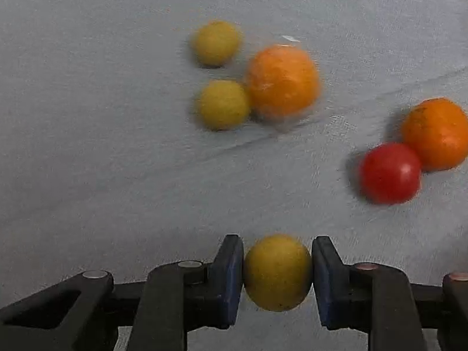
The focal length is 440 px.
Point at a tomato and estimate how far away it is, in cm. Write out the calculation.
Position in the image: (391, 168)
Endpoints: (359, 173), (420, 173)
Size in the image = 420 − 359 = 61 px
True size ≈ 3.0 cm
Distance = focal length × true size / size in the image = 440 × 3.0 / 61 = 21.6 cm
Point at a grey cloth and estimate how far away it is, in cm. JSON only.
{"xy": [21, 139], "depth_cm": 21.7}
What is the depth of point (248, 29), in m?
0.251
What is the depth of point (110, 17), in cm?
25.2
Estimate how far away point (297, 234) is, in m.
0.204
